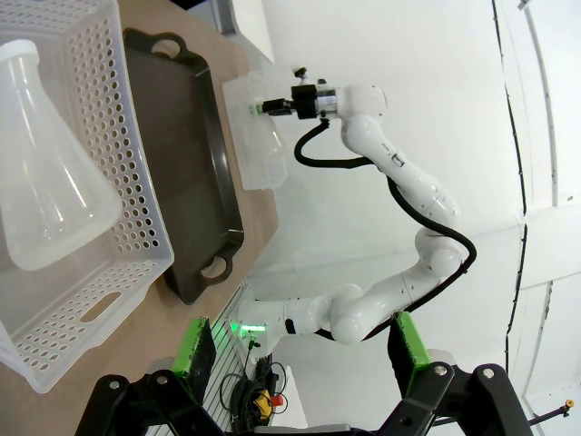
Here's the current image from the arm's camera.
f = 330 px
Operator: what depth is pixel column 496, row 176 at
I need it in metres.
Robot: 1.55 meters
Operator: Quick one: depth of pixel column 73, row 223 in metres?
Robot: 0.19 meters
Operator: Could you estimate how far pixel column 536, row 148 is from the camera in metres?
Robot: 1.44 meters
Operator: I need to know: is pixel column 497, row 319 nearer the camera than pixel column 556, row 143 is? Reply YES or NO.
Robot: NO
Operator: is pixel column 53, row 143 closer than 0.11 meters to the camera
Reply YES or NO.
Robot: NO
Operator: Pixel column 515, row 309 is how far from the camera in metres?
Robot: 1.75 meters
